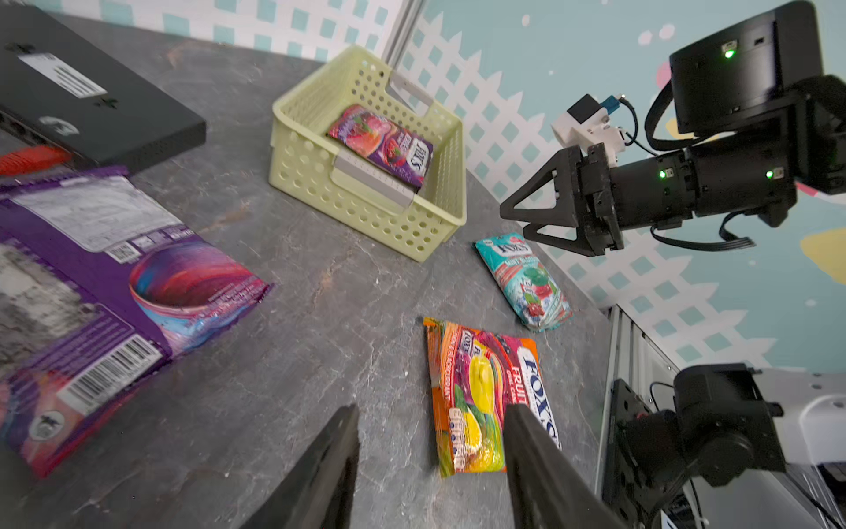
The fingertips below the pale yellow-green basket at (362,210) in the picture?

yes

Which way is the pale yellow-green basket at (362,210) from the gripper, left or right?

left

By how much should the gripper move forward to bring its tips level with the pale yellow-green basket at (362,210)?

approx. 23.7 cm

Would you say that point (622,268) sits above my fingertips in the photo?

yes

